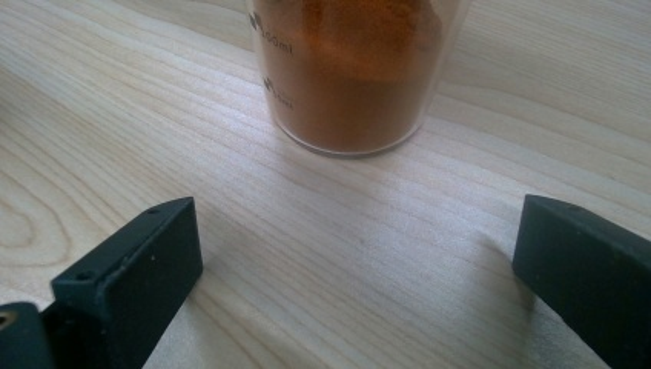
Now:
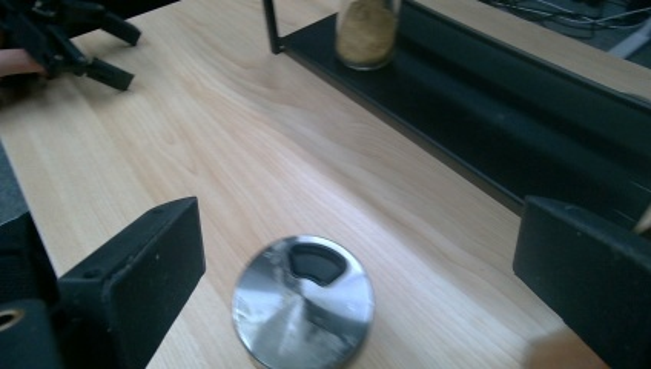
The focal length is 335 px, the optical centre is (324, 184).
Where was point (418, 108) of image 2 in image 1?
out of view
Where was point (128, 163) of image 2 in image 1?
out of view
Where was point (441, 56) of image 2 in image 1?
out of view
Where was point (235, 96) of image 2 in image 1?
out of view
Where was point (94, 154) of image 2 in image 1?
out of view
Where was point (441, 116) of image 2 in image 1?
out of view
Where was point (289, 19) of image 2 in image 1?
out of view
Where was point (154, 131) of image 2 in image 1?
out of view
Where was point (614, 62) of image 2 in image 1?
out of view
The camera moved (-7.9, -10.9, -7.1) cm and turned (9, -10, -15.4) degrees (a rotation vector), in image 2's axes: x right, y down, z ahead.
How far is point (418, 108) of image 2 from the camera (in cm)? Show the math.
Match in image 1: out of view, so can't triangulate
Depth ≈ 29.9 cm
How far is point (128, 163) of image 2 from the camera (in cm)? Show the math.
Match in image 1: out of view, so can't triangulate
Depth ≈ 27.9 cm
